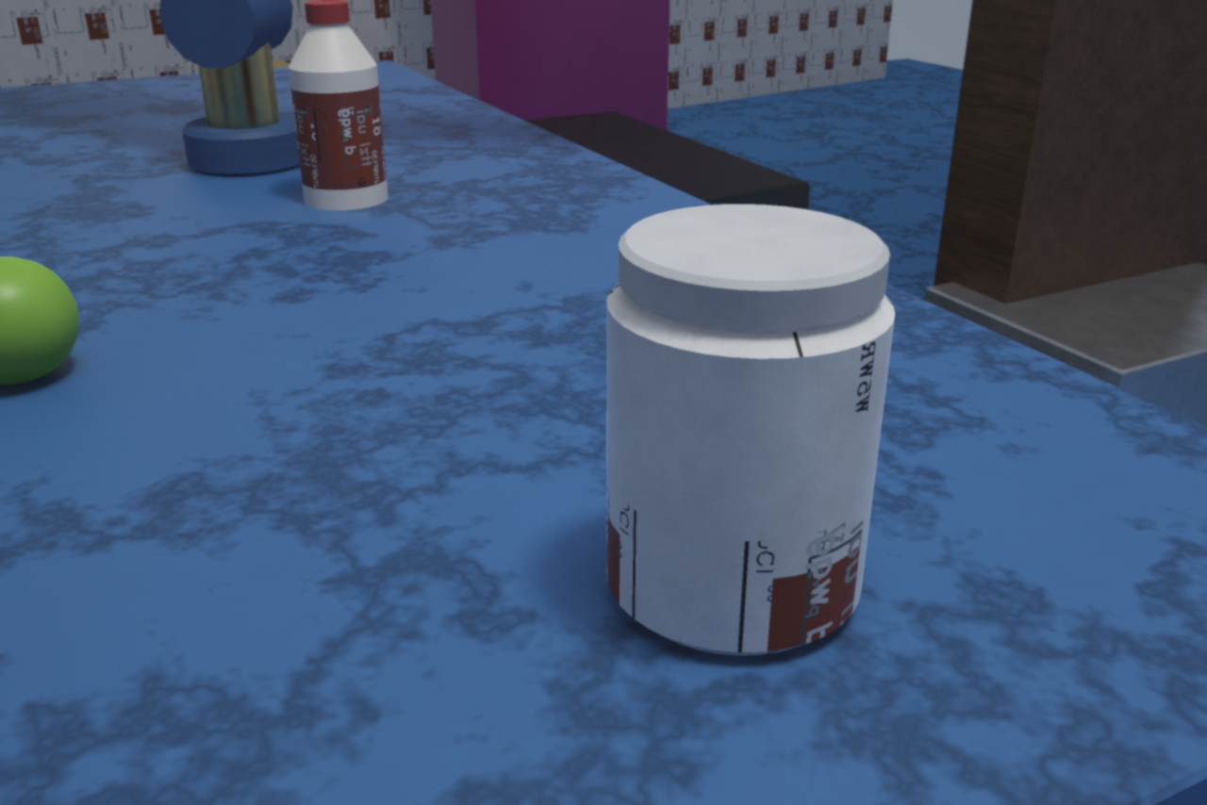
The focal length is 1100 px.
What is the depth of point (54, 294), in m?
0.517
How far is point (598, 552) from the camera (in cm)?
39.9
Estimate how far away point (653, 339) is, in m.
0.307
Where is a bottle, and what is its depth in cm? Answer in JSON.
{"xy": [337, 113], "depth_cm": 77.6}
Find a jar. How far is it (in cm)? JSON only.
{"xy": [744, 422], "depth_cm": 30.5}
